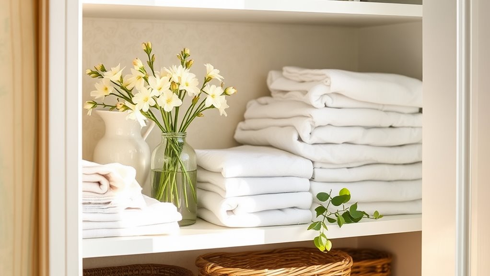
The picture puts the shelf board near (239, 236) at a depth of 1.77 m.
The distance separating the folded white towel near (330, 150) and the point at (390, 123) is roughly 0.16 m.
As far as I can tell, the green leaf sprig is 1.83 m from the camera.
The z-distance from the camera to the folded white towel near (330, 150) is 1.91 m.
